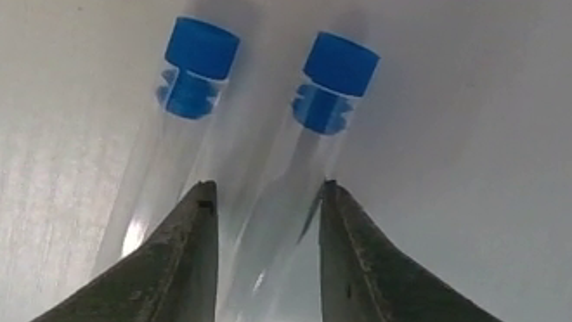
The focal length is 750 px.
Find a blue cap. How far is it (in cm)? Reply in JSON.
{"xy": [338, 68], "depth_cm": 14.2}
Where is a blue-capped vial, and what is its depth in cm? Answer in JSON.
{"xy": [201, 51], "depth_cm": 14.1}
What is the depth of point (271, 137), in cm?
15.1
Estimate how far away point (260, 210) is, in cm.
15.5
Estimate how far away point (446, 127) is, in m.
0.15
